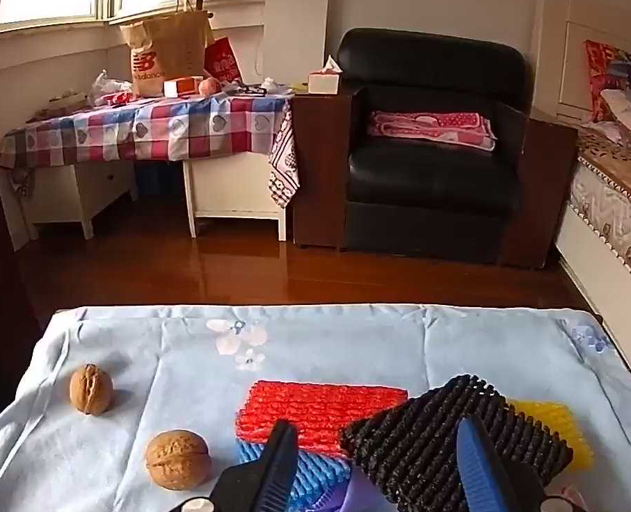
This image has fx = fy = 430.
Camera distance of the spot at pixel x=232, y=99?
=> 133 cm
Camera-to-spot at pixel x=57, y=299 range?
=> 130 cm
Give the depth of the spot at pixel x=88, y=497 relative to the camera.
=> 21 cm
Tell me if the spot at pixel x=529, y=128 is nearer to the camera than 70 cm.
=> no
Of the spot at pixel x=257, y=467 and the spot at pixel x=437, y=123, which lies nearer to the camera?
=> the spot at pixel x=257, y=467
How far off is the spot at pixel x=55, y=52 from whoever took this picture?
=> 161 cm
